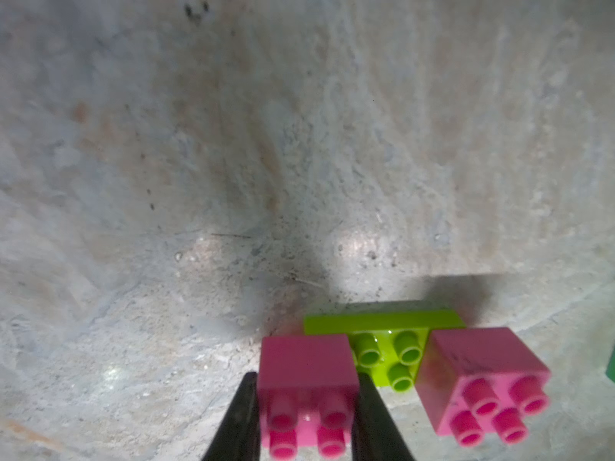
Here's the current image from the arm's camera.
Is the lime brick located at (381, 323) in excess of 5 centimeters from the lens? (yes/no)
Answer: yes
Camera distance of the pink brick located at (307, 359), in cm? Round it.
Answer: 9
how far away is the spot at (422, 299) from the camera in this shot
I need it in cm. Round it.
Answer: 11
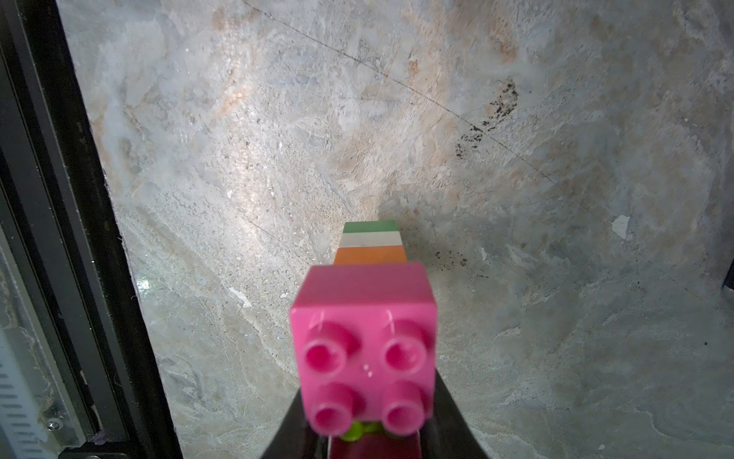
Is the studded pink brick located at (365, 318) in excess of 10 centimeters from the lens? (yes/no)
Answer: no
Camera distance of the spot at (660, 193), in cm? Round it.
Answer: 20
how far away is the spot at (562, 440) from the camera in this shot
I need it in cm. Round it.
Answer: 28
